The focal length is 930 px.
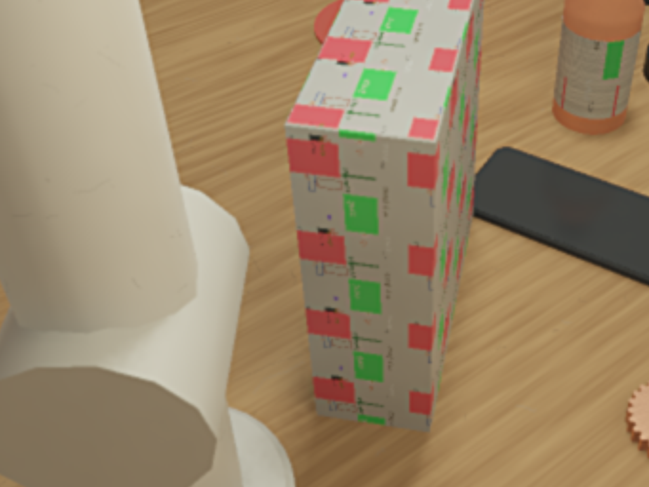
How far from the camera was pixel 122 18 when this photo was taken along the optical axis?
0.859 feet

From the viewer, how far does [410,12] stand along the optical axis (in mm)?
435

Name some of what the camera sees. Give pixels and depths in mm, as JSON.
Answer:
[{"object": "phone", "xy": [585, 217], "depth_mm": 601}]

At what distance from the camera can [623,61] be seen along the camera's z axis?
24.79 inches

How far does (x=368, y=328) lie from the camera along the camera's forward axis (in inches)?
18.04

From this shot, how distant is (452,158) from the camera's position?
0.437 metres

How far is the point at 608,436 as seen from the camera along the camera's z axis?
497mm
